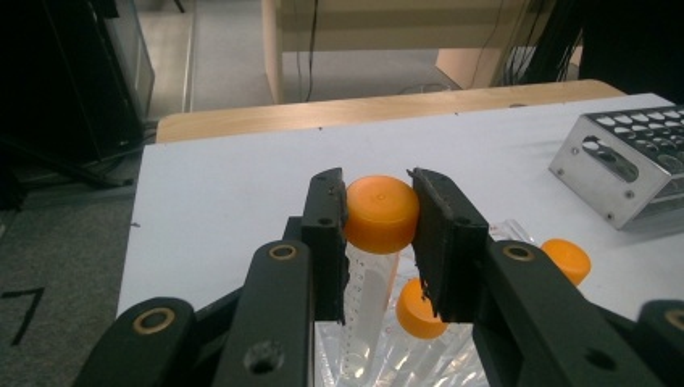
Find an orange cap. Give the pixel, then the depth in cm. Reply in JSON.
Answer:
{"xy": [381, 213], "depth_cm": 9.6}

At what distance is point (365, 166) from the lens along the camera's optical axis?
387mm

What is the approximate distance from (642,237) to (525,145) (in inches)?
6.29

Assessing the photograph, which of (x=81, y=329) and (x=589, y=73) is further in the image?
(x=589, y=73)

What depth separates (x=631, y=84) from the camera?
3.940 ft

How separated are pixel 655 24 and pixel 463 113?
1.100m

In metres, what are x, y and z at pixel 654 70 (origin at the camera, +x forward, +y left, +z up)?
(1.122, -1.014, 0.396)

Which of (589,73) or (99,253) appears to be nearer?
(99,253)

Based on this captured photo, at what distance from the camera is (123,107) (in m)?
1.276

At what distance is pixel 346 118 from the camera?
1.616 ft

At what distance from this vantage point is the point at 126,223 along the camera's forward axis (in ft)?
3.770

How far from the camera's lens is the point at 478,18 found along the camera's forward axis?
5.163 ft

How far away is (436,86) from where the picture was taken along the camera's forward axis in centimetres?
212.1

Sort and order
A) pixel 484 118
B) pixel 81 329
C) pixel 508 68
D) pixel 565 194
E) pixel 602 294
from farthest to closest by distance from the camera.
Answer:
pixel 508 68
pixel 81 329
pixel 484 118
pixel 565 194
pixel 602 294

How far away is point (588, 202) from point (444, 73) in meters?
2.096

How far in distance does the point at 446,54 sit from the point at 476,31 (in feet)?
2.069

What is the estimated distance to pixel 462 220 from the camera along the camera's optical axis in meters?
0.080

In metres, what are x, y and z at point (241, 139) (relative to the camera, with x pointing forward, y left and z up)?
(0.407, 0.115, 0.062)
